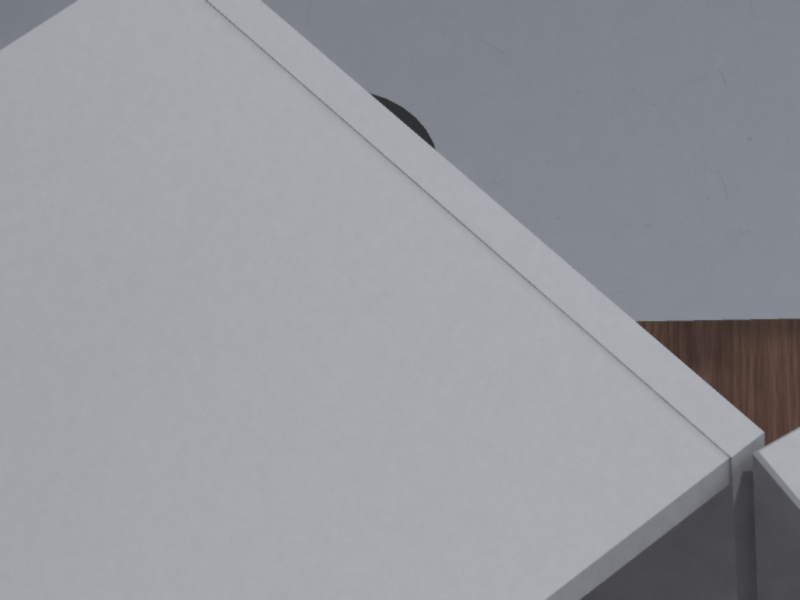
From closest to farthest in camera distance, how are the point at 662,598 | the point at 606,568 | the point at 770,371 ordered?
the point at 606,568
the point at 662,598
the point at 770,371

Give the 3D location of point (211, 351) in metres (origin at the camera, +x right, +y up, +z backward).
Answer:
(-0.042, -0.011, -0.663)

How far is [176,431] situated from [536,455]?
79mm

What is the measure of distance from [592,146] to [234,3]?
144.1 cm

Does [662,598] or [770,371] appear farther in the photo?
[770,371]

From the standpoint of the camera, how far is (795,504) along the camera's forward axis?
2.041ft

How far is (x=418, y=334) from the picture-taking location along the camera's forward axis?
2.163 feet

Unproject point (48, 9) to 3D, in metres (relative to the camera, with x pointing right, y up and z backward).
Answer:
(-0.272, 0.225, -2.304)

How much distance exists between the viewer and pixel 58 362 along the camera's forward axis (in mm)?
666

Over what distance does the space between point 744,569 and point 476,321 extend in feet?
0.269

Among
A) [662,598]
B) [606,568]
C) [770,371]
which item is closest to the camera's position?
[606,568]

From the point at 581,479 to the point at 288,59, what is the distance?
143mm

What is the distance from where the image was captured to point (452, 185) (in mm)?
684

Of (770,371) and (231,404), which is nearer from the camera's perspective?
(231,404)

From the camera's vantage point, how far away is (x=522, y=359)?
65.2 centimetres

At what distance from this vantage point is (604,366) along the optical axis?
64.8 centimetres

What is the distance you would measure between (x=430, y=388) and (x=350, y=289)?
0.112ft

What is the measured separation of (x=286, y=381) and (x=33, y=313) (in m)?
0.063

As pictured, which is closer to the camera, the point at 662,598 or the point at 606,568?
the point at 606,568

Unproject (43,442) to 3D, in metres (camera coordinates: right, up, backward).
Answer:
(-0.078, -0.031, -0.653)

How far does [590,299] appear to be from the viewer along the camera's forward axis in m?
0.659

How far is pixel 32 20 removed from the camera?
2299mm

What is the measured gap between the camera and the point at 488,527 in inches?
24.65
